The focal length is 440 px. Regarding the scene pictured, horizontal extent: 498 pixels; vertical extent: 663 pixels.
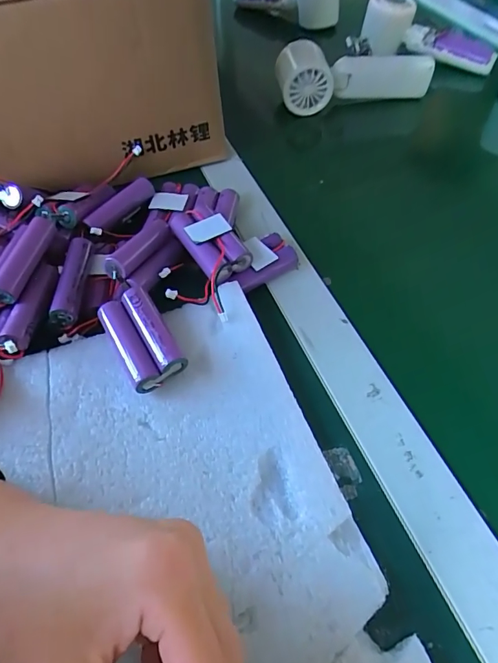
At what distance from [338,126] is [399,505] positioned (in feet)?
1.461

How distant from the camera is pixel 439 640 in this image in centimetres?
20.5

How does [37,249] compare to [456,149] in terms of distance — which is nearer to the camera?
[37,249]

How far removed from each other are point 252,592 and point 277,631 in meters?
0.019

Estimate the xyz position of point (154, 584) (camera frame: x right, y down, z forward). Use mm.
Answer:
(-31, 85, 146)

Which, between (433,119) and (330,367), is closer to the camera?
(330,367)

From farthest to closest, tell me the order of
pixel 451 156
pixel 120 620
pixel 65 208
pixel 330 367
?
pixel 451 156 > pixel 65 208 > pixel 330 367 > pixel 120 620

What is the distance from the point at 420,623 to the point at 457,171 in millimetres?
571

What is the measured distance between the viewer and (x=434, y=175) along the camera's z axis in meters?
0.598

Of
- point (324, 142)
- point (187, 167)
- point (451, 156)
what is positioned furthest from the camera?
point (451, 156)

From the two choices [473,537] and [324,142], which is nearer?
[473,537]

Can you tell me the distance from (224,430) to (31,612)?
0.132 metres

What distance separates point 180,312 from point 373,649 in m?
0.221

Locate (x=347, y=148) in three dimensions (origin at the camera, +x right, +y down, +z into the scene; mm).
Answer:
(127, -236, 563)

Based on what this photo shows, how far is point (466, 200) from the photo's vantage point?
2.072ft

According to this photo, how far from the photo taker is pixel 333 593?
0.209 metres

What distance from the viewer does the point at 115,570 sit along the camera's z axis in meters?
0.149

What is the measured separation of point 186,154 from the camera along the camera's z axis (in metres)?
0.408

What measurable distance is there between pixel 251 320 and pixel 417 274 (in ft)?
1.613

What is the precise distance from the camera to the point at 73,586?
0.490 ft

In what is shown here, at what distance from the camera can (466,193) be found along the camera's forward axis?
620mm

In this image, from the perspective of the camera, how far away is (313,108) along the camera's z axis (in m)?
0.483

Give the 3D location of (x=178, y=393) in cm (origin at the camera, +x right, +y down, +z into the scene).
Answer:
(-4.5, 3.9, 27.5)
